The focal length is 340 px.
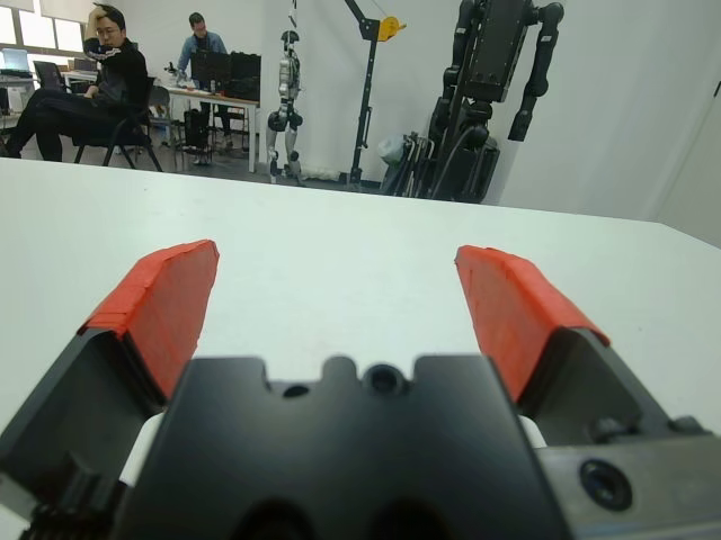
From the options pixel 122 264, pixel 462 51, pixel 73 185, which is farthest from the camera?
pixel 462 51

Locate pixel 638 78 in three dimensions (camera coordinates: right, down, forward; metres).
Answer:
(2.425, -1.657, 2.666)

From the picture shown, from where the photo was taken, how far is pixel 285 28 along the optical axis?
3.25m

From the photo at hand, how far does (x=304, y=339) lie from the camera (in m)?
0.26

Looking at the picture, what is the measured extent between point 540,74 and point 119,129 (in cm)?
291.6

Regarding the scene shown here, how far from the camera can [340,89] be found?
3566 millimetres

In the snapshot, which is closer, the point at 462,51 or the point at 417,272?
the point at 417,272

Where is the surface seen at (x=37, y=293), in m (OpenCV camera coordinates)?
(-0.231, 0.008, 0.257)

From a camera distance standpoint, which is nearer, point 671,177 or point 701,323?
point 701,323

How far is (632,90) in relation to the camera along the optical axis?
8.902 ft

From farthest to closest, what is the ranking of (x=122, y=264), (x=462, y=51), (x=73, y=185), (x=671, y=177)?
(x=671, y=177)
(x=462, y=51)
(x=73, y=185)
(x=122, y=264)

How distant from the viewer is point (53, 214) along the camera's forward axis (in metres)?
0.38

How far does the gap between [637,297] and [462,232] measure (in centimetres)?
22.9

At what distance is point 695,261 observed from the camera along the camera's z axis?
1.906ft

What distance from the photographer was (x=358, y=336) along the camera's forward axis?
267 mm

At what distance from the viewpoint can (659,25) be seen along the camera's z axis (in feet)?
8.13

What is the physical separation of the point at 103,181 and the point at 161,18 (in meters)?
4.44

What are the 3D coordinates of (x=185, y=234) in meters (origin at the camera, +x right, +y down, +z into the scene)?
(-0.173, -0.054, 0.381)

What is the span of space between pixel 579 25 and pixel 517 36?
1144mm

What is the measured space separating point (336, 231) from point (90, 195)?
326mm

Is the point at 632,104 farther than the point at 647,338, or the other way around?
the point at 632,104

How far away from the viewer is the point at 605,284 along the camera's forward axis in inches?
16.80

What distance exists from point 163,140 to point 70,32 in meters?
1.77
